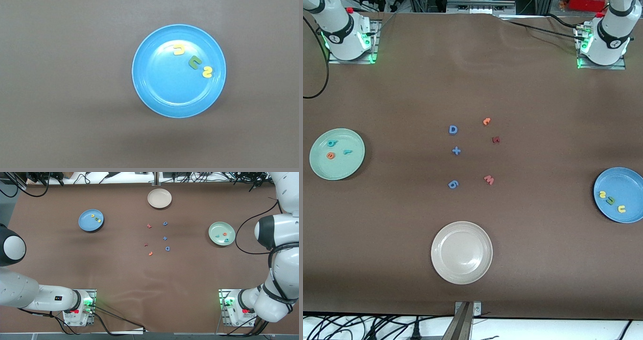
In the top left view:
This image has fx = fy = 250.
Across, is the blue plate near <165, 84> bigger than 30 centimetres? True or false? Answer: False.
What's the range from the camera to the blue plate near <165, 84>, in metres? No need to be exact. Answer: It's 0.55 metres away.
